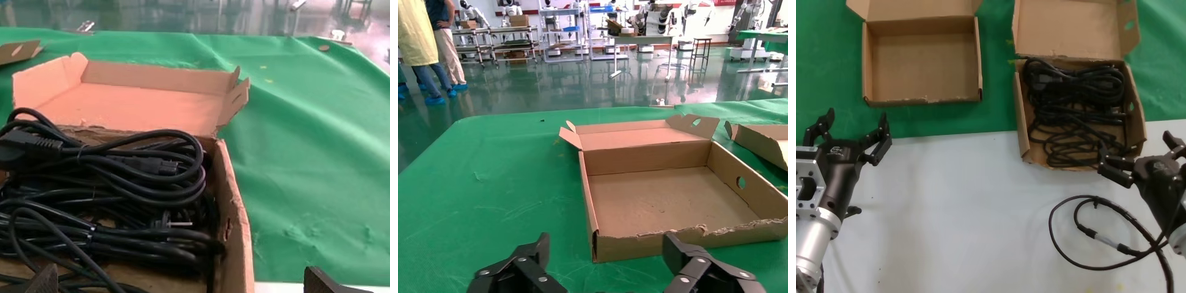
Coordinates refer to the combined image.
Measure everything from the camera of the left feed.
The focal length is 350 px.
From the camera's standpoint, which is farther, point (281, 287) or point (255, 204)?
point (255, 204)

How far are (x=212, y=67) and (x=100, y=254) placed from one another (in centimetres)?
40.1

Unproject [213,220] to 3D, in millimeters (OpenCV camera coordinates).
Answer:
(16, 62, 300)

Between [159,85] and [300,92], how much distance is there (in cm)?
20.8

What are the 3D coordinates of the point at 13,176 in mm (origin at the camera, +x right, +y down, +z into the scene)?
(-170, 29, 319)

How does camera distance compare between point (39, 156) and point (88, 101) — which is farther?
point (88, 101)

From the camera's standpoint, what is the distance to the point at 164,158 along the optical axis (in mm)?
310

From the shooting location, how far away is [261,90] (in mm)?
521

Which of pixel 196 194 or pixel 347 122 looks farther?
pixel 347 122

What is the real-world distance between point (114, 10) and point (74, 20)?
455 millimetres

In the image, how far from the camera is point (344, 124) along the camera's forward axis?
45.6cm

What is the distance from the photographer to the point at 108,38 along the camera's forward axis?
26.99 inches

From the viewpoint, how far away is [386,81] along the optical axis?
551 millimetres

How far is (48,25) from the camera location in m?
3.002

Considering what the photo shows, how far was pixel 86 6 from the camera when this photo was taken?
3.459m

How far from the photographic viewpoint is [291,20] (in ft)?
10.675

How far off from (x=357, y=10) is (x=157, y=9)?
199.4 centimetres

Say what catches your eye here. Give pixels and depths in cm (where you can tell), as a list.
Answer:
- cords (105, 183)
- box (236, 228): 26.3 cm
